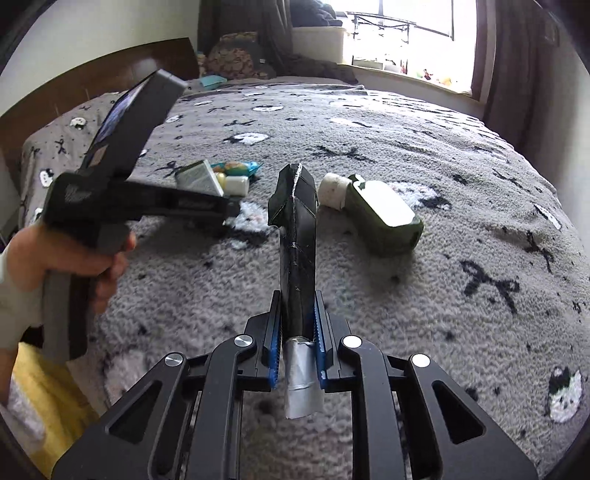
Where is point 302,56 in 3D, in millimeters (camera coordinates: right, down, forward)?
(56, -1327, 1213)

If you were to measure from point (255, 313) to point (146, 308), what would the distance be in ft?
0.302

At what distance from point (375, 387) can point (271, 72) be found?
1.732 metres

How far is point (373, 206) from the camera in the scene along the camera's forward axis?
0.603ft

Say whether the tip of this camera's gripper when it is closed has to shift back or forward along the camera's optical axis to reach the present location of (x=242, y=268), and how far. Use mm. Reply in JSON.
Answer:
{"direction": "forward", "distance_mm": 51}

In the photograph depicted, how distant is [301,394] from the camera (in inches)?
2.96

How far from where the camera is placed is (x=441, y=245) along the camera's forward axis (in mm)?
187

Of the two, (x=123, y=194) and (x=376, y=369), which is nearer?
(x=376, y=369)

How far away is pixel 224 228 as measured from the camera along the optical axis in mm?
216

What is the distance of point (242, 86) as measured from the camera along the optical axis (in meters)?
1.036

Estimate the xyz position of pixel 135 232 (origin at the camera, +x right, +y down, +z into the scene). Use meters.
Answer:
(-0.183, -0.012, 0.215)

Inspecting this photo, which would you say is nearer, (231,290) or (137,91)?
(137,91)

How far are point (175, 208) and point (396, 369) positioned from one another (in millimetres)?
140

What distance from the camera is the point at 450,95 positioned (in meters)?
0.995

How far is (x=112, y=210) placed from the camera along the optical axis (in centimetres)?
9.4

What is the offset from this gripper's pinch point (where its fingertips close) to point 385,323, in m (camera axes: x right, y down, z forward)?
(0.061, 0.018, 0.010)

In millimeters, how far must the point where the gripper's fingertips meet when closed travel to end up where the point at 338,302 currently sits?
40

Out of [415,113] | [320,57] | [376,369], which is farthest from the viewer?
[320,57]

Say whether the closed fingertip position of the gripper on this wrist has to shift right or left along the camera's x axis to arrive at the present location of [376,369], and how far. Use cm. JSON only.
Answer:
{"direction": "right", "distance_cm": 2.5}

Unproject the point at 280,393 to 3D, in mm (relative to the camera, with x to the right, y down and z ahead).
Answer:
(-8, 87, 110)

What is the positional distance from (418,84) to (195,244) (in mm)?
1645

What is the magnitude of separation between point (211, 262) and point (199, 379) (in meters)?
0.133

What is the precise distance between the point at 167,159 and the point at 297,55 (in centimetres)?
146.6

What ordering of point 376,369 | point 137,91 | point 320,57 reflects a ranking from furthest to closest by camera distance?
point 320,57 → point 137,91 → point 376,369

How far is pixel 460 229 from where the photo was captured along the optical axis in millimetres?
201

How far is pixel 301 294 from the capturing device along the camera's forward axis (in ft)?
0.325

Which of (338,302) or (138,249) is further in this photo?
(138,249)
